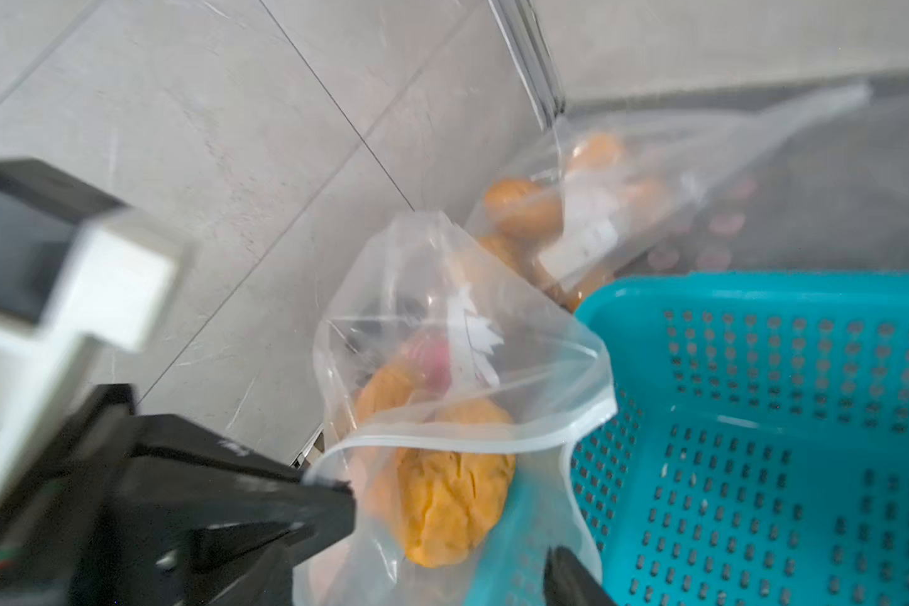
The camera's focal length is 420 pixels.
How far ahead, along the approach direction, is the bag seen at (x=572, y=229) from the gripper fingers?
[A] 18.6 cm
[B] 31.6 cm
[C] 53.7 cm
B

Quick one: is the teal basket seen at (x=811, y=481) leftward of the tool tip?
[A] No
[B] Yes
A

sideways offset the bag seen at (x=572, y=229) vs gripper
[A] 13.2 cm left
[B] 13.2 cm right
B

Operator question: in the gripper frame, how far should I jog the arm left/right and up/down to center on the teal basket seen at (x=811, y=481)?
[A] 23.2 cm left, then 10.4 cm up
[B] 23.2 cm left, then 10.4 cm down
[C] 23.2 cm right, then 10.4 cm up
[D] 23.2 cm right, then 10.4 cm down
D

